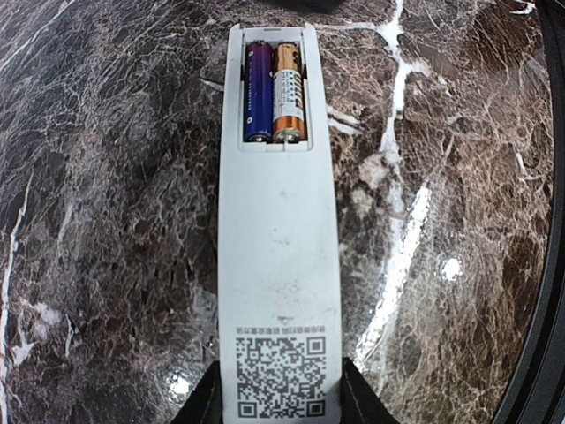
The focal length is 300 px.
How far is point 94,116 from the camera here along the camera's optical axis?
0.12 metres

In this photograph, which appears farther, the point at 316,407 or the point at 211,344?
the point at 211,344

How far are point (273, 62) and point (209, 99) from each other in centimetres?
3.3

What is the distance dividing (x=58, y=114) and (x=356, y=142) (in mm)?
147

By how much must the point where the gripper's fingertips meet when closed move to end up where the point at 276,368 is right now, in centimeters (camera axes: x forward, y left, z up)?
(-1.5, 0.2, 1.1)

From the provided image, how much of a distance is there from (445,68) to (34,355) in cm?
24.1

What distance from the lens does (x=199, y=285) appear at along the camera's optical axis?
0.10 meters

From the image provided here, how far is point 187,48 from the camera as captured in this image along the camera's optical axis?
0.13 m

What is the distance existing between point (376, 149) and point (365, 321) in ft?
0.22

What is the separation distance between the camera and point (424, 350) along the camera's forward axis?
0.10 metres

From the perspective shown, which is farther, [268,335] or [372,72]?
[372,72]

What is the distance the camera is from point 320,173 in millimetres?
91

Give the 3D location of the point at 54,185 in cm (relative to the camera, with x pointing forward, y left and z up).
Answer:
(11.5, 10.2, 1.3)

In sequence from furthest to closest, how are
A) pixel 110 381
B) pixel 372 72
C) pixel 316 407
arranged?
pixel 372 72 > pixel 110 381 > pixel 316 407

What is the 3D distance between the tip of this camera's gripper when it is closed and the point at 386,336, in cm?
3.9

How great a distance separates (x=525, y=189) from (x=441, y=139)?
0.171ft

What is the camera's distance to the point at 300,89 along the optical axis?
10.0 cm

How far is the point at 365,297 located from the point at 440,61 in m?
0.12

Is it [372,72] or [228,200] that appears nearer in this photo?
[228,200]

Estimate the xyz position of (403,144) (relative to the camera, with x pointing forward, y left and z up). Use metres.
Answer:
(0.116, -0.053, 0.028)

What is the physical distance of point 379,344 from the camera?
0.320 ft

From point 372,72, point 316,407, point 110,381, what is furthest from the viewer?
point 372,72

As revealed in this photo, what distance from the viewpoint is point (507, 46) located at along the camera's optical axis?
0.13 m

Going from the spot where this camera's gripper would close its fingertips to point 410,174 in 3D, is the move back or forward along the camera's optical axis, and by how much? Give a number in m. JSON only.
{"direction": "forward", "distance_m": 0.020}

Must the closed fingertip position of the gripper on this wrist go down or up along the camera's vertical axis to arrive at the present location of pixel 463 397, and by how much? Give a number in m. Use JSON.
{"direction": "down", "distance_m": 0.021}

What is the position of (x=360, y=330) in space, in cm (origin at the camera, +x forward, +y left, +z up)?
(9.9, -3.0, -4.2)

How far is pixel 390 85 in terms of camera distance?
0.12m
